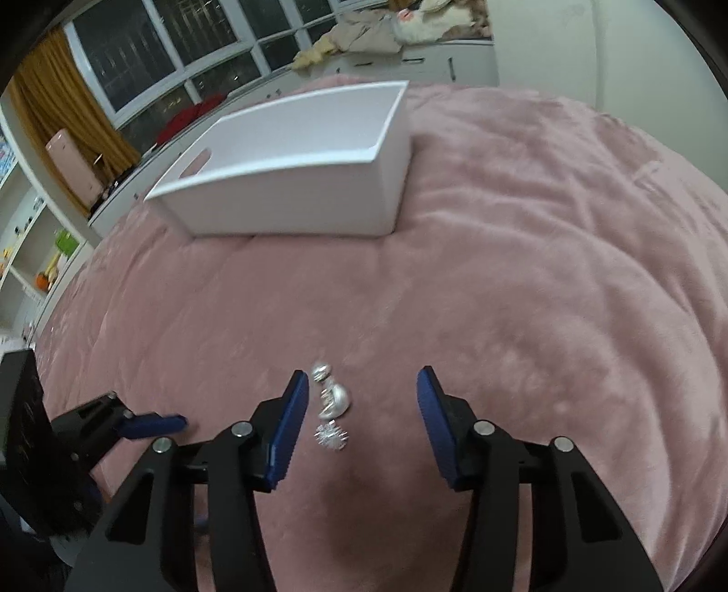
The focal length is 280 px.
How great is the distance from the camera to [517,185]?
0.738ft

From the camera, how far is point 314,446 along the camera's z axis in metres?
0.17

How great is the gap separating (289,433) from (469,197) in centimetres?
24.4

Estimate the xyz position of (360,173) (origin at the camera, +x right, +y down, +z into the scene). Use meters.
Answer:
(-0.003, -0.093, 0.186)

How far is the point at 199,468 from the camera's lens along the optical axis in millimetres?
60

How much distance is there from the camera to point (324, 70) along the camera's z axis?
141.5 centimetres

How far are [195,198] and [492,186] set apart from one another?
31.0cm

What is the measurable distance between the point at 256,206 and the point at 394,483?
0.26 metres

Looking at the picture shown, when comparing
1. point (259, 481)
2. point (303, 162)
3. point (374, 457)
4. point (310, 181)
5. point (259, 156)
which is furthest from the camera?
point (259, 156)

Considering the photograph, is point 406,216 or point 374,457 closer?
point 374,457

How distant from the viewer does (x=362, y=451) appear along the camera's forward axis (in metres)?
0.15

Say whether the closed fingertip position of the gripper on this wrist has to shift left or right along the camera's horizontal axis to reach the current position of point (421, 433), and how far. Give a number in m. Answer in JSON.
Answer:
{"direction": "right", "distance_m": 0.033}

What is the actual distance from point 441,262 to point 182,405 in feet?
0.83

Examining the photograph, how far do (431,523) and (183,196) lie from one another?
1.193 ft

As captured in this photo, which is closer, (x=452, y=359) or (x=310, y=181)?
(x=452, y=359)

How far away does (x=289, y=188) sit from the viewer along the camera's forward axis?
21.4cm

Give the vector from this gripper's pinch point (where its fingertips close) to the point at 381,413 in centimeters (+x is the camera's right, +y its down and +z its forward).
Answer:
(0.9, 3.3, 3.6)

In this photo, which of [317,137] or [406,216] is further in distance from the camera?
[317,137]

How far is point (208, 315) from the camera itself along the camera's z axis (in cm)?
24.6

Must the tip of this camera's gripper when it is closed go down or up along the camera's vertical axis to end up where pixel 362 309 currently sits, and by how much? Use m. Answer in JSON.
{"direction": "up", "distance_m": 0.031}

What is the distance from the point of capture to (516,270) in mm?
179

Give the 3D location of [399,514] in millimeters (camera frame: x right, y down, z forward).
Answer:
(20, 119, 123)

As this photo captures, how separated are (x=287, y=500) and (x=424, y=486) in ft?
0.29

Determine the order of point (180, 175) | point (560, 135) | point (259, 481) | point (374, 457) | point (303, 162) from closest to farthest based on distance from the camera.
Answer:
1. point (259, 481)
2. point (374, 457)
3. point (303, 162)
4. point (560, 135)
5. point (180, 175)

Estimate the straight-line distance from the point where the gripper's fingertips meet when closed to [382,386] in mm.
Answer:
49

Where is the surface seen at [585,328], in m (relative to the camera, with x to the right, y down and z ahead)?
(0.146, 0.017, 0.141)

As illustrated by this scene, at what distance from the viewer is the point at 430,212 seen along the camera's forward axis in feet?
0.79
